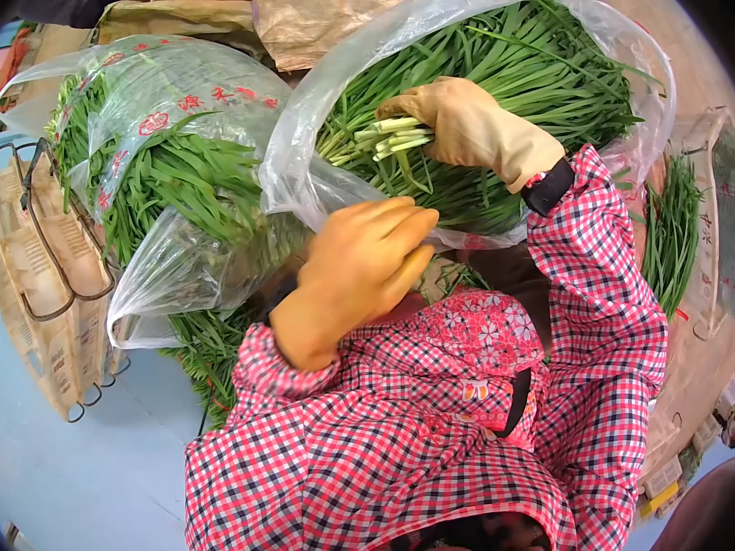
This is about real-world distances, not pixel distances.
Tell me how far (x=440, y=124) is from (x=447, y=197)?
204mm

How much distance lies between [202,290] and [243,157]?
16.6 cm

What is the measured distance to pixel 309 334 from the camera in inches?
9.22

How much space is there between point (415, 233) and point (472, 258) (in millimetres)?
391

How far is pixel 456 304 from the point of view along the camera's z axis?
1.331 ft

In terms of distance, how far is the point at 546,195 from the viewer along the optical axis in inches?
7.56

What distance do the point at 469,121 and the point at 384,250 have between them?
0.133m

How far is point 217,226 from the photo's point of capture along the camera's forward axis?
0.830 ft

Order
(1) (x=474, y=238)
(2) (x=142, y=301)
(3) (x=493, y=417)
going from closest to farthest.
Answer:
(2) (x=142, y=301) → (3) (x=493, y=417) → (1) (x=474, y=238)

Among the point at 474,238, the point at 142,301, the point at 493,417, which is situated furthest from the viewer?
the point at 474,238

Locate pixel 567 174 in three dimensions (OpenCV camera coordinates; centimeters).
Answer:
(17.6, -8.9, 18.9)

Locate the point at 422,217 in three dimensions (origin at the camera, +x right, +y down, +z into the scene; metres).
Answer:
(0.046, -0.049, 0.231)

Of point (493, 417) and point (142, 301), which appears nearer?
point (142, 301)

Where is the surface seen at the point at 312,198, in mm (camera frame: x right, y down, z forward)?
(-51, -72, 255)

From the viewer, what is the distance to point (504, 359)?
1.036 ft

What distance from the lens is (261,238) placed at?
372 mm

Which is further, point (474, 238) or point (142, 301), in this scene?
point (474, 238)

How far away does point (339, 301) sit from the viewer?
219mm

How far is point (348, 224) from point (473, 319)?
0.216 m

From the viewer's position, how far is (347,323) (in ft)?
0.751

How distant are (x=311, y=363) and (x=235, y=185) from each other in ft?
0.663

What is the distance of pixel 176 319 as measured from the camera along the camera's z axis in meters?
0.312
